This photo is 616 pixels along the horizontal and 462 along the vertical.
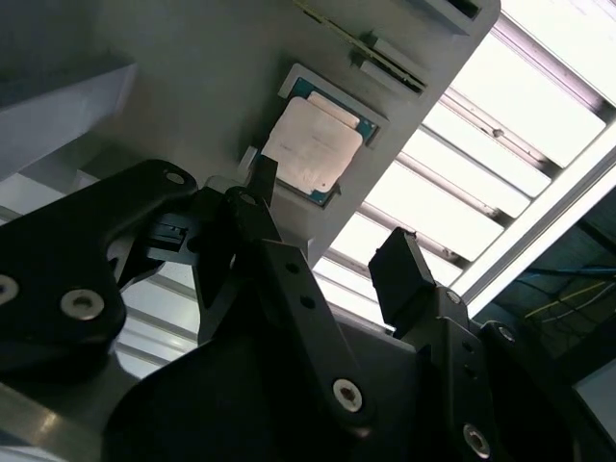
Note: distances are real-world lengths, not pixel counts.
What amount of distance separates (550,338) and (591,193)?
149.3 cm

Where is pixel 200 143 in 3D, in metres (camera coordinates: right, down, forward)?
(-0.059, -0.047, 0.210)

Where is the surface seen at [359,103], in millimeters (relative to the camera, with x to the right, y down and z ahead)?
(26, -62, 189)

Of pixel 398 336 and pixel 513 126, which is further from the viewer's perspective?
pixel 513 126

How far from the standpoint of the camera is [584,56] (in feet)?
0.649

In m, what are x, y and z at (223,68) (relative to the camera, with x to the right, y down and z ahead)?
(-0.042, -0.081, 0.191)

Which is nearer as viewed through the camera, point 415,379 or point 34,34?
point 415,379

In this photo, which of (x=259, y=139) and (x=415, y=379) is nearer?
(x=415, y=379)

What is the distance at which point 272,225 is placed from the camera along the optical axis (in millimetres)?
107

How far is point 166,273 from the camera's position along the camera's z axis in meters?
0.263

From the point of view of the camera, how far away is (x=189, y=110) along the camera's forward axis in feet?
0.660

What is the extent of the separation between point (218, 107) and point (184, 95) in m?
0.018

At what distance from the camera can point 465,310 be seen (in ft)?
0.381

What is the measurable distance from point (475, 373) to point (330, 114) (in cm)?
14.1

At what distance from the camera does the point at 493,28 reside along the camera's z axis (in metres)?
0.190

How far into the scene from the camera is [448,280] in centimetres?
26.9

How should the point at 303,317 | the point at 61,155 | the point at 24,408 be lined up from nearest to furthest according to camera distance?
the point at 24,408 → the point at 303,317 → the point at 61,155

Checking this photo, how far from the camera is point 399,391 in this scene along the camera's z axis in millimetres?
77

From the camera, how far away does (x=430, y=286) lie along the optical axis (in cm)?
12.3

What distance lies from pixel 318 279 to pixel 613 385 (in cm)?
124.1

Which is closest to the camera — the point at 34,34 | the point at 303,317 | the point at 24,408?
the point at 24,408

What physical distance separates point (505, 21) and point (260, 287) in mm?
192

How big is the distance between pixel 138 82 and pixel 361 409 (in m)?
0.194
